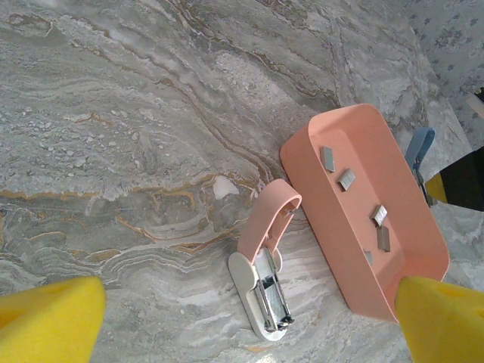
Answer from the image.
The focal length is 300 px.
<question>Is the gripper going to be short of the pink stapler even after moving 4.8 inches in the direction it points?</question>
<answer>No.</answer>
